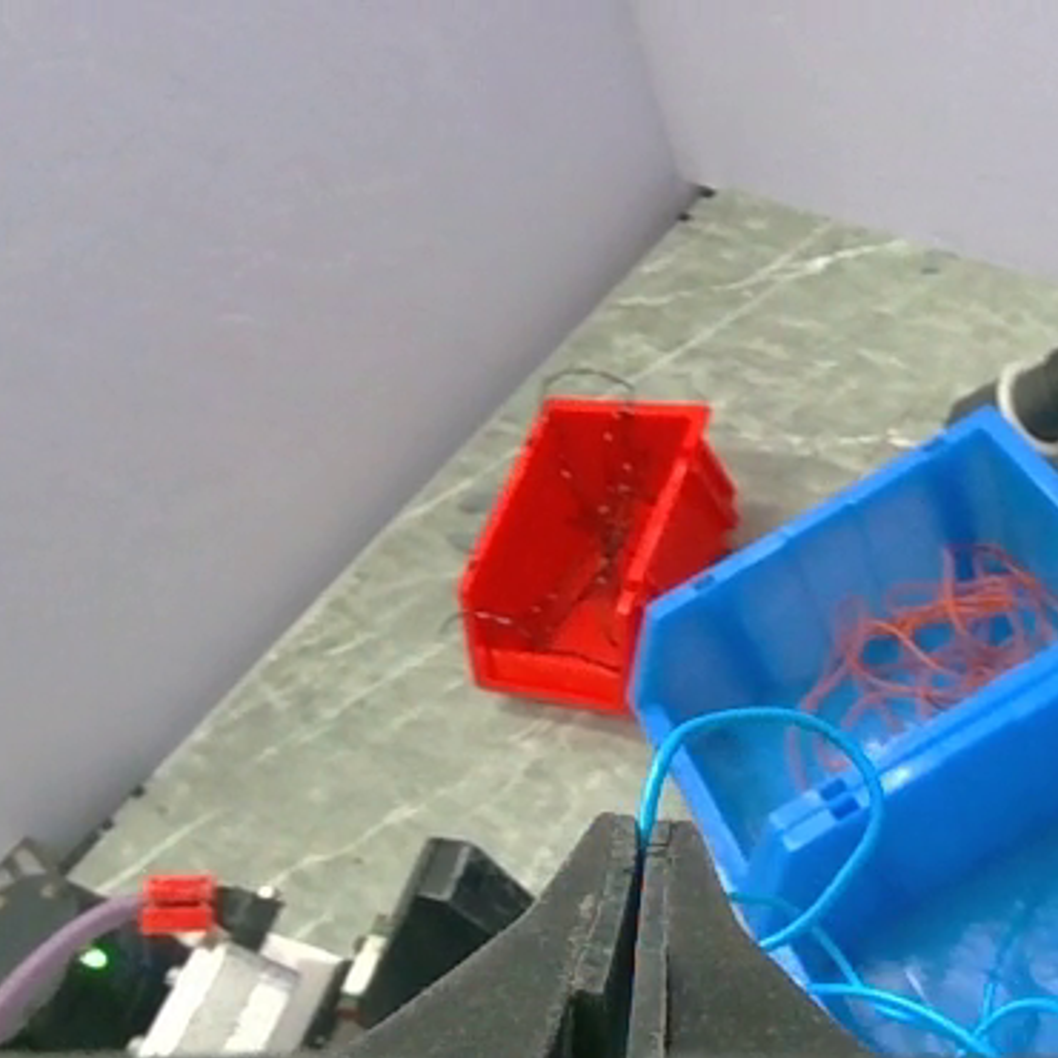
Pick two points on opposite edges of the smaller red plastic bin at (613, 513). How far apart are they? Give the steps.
Physical size ≈ 19.1 cm
Edge pixels: (532, 697), (668, 404)
Size in the image = sqrt((668 - 532)^2 + (697 - 404)^2) = 323 px
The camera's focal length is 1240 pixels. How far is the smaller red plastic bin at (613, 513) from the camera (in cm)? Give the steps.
Distance = focal length * physical size / size in the image = 1240 * 19.1 / 323 = 73.3 cm
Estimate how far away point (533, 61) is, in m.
0.869
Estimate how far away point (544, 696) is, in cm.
73.7
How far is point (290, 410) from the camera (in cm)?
84.8
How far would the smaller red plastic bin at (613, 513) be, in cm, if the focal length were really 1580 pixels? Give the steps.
Distance = focal length * physical size / size in the image = 1580 * 19.1 / 323 = 93.4 cm
